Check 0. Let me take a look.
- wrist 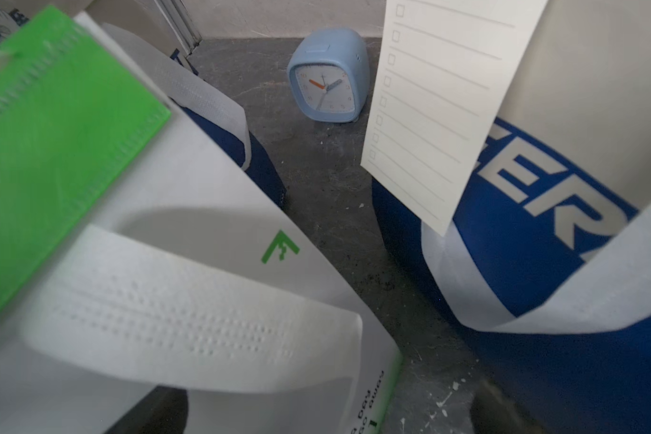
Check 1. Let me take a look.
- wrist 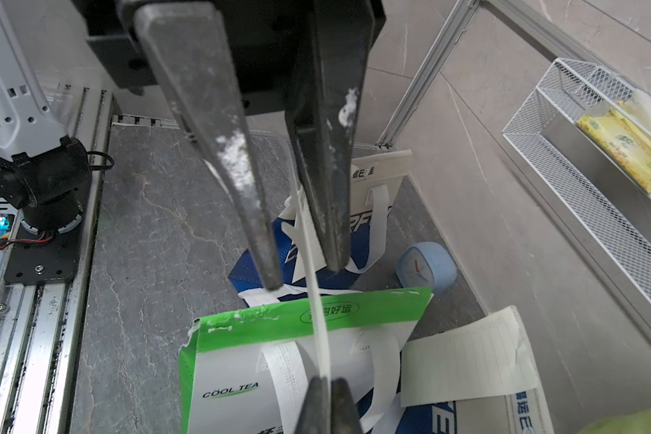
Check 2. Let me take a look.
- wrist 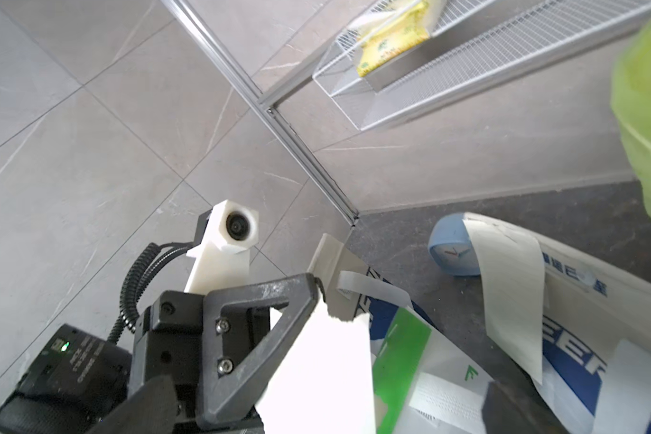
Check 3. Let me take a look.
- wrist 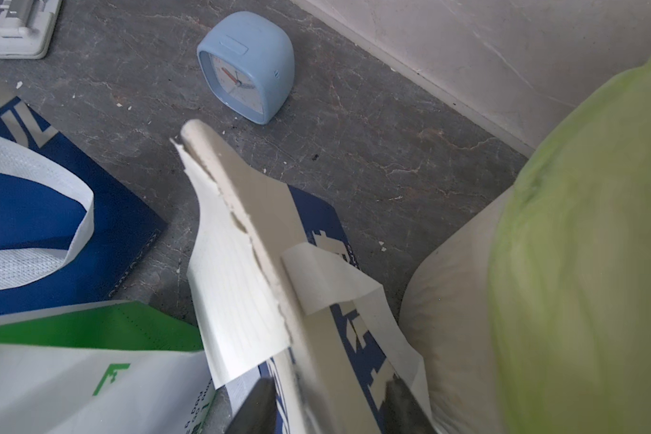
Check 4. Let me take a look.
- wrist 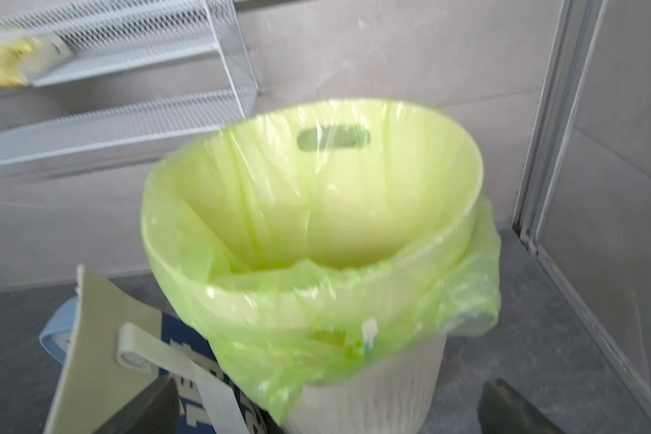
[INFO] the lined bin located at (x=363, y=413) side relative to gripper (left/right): Right.
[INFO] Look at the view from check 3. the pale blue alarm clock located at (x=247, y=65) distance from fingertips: 0.31 metres.
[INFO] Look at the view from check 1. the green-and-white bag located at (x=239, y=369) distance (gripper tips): 0.17 metres.
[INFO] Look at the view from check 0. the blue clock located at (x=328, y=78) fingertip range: 0.34 metres.
